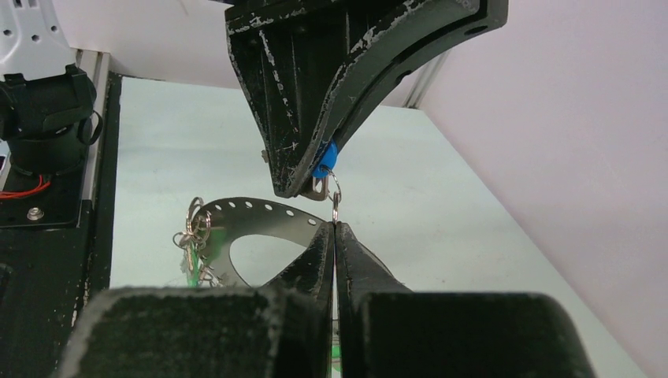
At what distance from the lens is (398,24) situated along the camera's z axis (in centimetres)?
9.6

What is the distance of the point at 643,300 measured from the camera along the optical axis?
0.528 meters

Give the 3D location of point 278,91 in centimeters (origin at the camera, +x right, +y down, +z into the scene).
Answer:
(-2.5, -4.2, 14.5)

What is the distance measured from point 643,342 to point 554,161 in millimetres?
324

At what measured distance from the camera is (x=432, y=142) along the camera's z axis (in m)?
0.820

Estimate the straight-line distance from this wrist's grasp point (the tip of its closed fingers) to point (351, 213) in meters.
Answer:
0.404

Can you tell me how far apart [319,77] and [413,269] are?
0.430 meters

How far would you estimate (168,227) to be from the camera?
42.1 cm

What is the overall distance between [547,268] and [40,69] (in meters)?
0.782

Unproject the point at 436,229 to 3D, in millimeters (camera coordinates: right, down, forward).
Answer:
(176, 69, 595)

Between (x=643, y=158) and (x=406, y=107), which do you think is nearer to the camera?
(x=643, y=158)

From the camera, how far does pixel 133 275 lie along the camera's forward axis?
14.46 inches

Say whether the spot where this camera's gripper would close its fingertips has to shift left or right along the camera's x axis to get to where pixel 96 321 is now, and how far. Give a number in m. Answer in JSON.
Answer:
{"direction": "left", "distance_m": 0.023}

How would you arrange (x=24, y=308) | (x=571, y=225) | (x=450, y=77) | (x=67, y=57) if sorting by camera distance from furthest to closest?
1. (x=450, y=77)
2. (x=571, y=225)
3. (x=67, y=57)
4. (x=24, y=308)

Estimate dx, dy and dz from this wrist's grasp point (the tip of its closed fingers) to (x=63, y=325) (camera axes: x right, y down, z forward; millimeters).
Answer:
(-253, 108, 161)

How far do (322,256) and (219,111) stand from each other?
0.587 metres

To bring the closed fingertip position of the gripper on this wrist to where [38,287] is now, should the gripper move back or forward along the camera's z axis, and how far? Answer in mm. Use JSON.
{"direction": "forward", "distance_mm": 175}

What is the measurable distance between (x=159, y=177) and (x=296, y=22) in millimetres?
421

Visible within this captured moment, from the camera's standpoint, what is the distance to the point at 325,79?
0.130m

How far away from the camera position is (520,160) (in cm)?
70.0

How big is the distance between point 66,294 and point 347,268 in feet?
1.202

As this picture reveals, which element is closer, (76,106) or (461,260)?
(76,106)

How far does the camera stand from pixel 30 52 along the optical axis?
1.000 ft

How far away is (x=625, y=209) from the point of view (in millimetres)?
544

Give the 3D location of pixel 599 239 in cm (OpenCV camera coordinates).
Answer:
(45.3, 8.5, 57.7)

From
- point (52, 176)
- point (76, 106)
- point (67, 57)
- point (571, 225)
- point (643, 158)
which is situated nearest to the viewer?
point (67, 57)

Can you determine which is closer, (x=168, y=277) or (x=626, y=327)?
(x=168, y=277)
